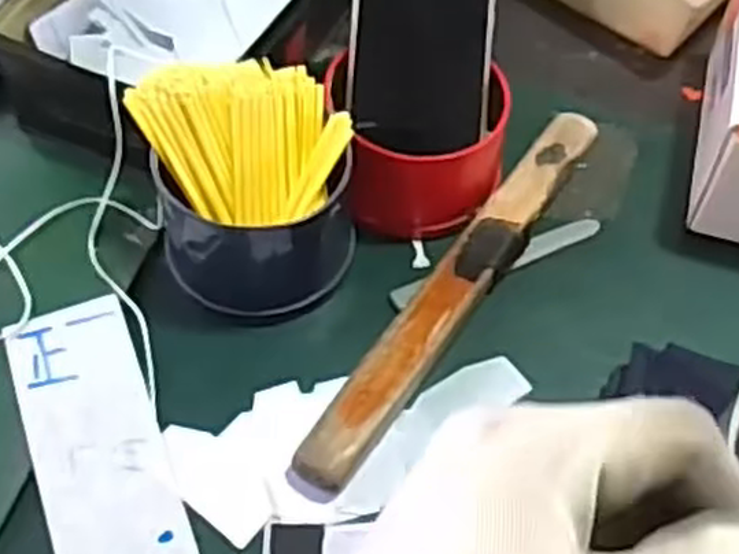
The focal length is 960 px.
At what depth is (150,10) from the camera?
1.984 feet

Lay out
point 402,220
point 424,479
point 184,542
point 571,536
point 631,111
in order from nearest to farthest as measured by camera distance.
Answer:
point 571,536, point 424,479, point 184,542, point 402,220, point 631,111

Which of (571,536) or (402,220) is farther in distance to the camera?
(402,220)

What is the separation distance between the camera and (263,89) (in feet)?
1.61

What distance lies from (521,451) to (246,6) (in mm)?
442

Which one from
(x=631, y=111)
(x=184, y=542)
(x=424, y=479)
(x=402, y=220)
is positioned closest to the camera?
(x=424, y=479)

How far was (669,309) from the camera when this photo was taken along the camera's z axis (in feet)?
1.70

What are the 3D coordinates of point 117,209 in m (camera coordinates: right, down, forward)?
(-0.142, -0.038, 0.547)

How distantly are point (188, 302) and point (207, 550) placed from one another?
5.31 inches

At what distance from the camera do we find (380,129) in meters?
0.53

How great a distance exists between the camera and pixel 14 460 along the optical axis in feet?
1.50

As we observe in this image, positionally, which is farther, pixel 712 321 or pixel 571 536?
pixel 712 321

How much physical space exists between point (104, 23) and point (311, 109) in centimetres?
17.7

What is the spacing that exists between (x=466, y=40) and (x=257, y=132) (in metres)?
0.13

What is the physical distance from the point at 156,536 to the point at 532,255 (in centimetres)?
25.2

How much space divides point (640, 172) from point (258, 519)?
1.005ft

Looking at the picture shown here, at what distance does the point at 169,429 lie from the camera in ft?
1.54

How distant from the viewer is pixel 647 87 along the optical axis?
62.4 centimetres

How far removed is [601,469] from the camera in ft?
0.76

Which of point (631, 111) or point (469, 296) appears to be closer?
point (469, 296)

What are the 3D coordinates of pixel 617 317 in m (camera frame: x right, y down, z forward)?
(0.136, 0.022, 0.518)

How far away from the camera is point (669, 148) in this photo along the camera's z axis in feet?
1.91

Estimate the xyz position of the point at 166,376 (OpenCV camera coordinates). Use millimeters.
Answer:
(-102, 50, 487)
